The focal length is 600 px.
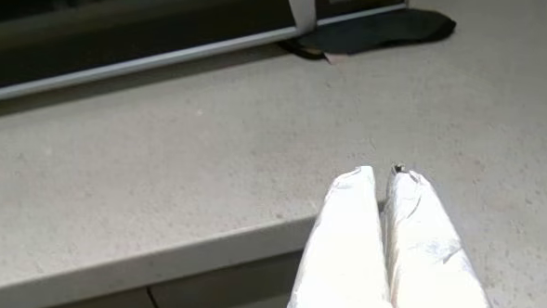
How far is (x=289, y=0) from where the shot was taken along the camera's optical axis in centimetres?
61.4

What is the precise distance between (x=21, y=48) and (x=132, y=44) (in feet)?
0.33

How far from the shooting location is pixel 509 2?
0.66m

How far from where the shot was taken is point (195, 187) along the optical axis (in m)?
0.52

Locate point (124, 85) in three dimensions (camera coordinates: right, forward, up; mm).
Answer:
(-156, 658, 71)

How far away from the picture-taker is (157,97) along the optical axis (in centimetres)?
63.5

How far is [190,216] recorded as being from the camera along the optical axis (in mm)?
498

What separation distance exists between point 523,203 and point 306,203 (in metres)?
0.17

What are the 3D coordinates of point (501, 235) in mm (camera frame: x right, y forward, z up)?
(175, 441, -62)

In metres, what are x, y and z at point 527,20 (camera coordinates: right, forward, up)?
(0.268, 0.628, 0.141)

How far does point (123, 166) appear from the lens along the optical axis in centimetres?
56.1

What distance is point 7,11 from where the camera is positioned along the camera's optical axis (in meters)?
0.57

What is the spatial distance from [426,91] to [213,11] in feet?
0.73

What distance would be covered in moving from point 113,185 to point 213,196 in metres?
0.10

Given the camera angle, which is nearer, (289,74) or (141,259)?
(141,259)

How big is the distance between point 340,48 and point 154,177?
239 millimetres

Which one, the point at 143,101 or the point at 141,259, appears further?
the point at 143,101

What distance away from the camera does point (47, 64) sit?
602mm

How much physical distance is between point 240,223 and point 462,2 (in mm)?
381

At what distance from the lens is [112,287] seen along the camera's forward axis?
0.49 metres
